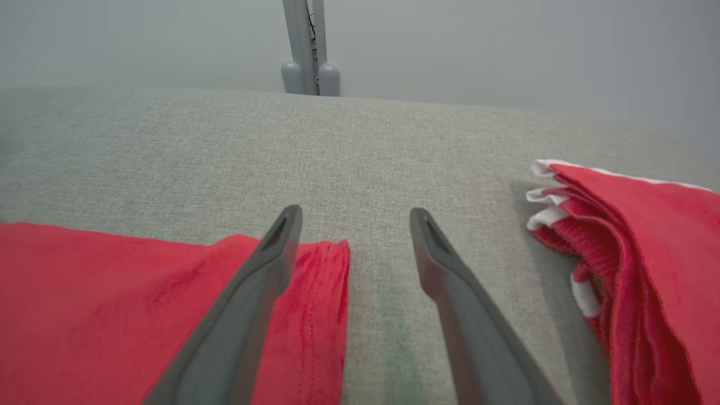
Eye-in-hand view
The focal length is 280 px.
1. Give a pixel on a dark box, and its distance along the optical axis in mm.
This photo doesn't show any dark box.
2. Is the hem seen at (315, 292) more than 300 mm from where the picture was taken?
No
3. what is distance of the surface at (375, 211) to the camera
Around 171 mm.
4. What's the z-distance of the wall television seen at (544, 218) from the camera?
I can't answer that: there isn't a wall television in the photo.
